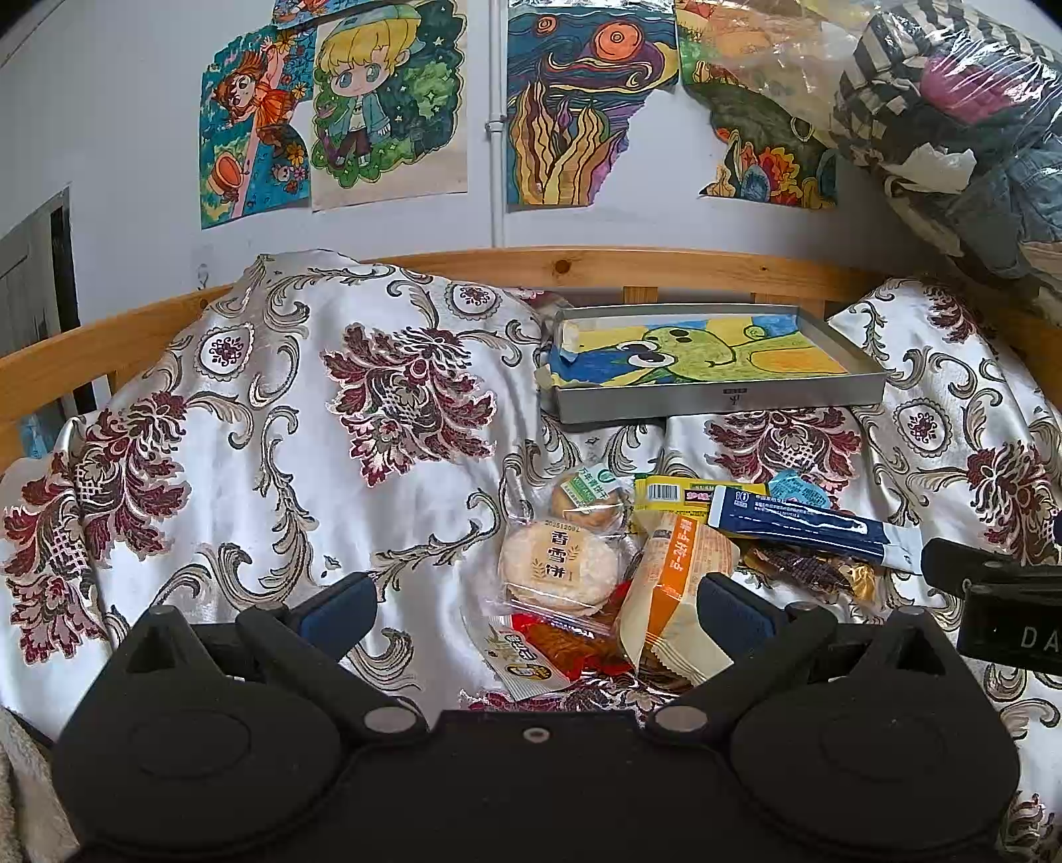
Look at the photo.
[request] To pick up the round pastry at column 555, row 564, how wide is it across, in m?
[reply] The round pastry at column 555, row 564 has a width of 0.073 m.
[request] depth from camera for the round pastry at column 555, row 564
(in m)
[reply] Measured from the camera, the round pastry at column 555, row 564 is 0.293 m away.
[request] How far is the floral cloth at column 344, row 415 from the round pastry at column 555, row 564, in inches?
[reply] The floral cloth at column 344, row 415 and the round pastry at column 555, row 564 are 8.2 in apart.
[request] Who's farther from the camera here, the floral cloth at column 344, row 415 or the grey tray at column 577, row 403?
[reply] Of the floral cloth at column 344, row 415 and the grey tray at column 577, row 403, the more distant from the viewpoint is the grey tray.
